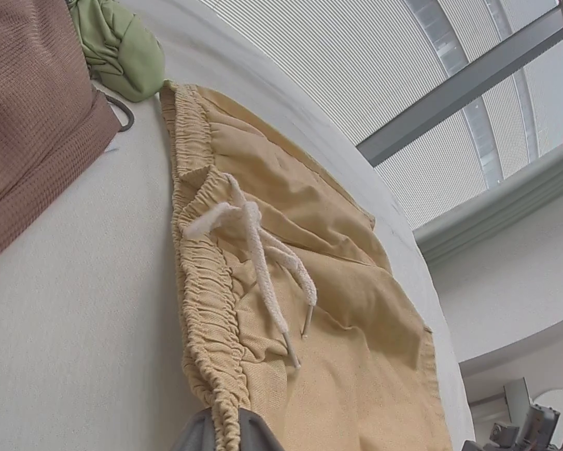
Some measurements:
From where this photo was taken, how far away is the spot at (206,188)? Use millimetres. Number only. 153
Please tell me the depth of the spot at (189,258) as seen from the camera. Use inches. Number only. 4.9
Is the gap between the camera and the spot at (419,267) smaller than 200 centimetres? yes
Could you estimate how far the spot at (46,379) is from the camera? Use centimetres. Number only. 6.7
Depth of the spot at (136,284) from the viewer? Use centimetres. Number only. 12.4
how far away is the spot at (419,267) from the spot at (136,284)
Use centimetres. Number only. 108.7
